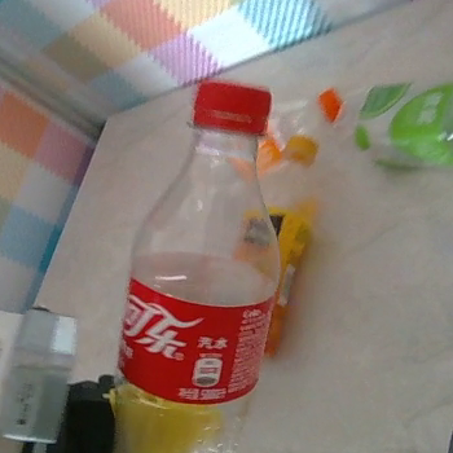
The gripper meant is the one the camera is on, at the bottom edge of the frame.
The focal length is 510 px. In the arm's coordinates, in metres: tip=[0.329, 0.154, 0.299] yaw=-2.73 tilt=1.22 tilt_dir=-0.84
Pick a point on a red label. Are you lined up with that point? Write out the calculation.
Red label: pixel (197, 347)
Going straight down, the gripper lands: right of the picture
Error right in the picture ≈ -0.057 m
Error up in the picture ≈ 0.060 m
Picture right, in the arm's axes = (cos(yaw), sin(yaw)) = (cos(-2.73), sin(-2.73)) = (-0.916, -0.400)
Picture up, in the arm's axes = (-sin(yaw), cos(yaw)) = (0.400, -0.916)
Move = error right × picture right + error up × picture up = -0.057 × (-0.916, -0.400) + 0.060 × (0.400, -0.916) = (0.076, -0.032) m
New position = tip + move = (0.329, 0.154) + (0.076, -0.032) = (0.405, 0.122) m
Length of the move = √(0.076² + (-0.032)²) = 0.082 m
Lined up (within 0.02 m)? 0.082 ≥ 0.02, so no
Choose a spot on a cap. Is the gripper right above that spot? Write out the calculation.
Cap: pixel (232, 105)
Going straight down, the gripper lands: right of the picture
Error right in the picture ≈ -0.006 m
Error up in the picture ≈ 0.129 m
Picture right, in the arm's axes = (cos(yaw), sin(yaw)) = (cos(-2.73), sin(-2.73)) = (-0.916, -0.400)
Picture up, in the arm's axes = (-sin(yaw), cos(yaw)) = (0.400, -0.916)
Move = error right × picture right + error up × picture up = -0.006 × (-0.916, -0.400) + 0.129 × (0.400, -0.916) = (0.057, -0.116) m
New position = tip + move = (0.329, 0.154) + (0.057, -0.116) = (0.386, 0.038) m
Length of the move = √(0.057² + (-0.116)²) = 0.129 m
Lined up (within 0.02 m)? 0.129 ≥ 0.02, so no
